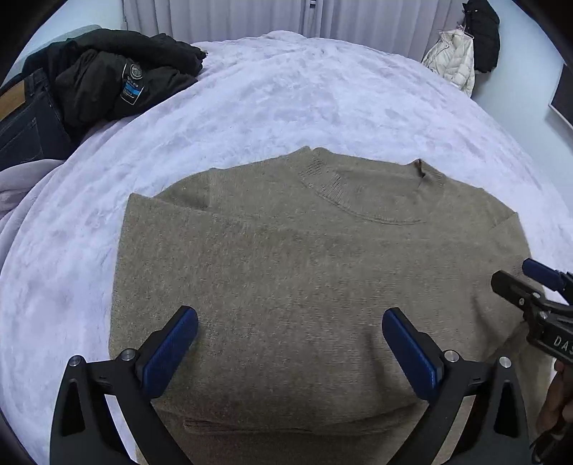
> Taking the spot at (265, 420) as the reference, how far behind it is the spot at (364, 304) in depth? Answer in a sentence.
With the spot at (265, 420) set to zero depth, the spot at (364, 304) sits at 3.9 cm.
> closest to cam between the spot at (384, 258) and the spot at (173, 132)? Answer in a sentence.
Looking at the spot at (384, 258) and the spot at (173, 132), what sits nearer the lens is the spot at (384, 258).
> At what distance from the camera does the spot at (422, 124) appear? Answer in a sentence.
The range from the camera to the spot at (422, 124) is 28.4 cm.
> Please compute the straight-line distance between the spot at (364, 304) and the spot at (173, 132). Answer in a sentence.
The 3D distance between the spot at (364, 304) and the spot at (173, 132) comes to 30.7 cm.
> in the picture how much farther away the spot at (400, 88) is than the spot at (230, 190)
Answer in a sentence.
Measured from the camera, the spot at (400, 88) sits behind the spot at (230, 190) by 21.2 cm.
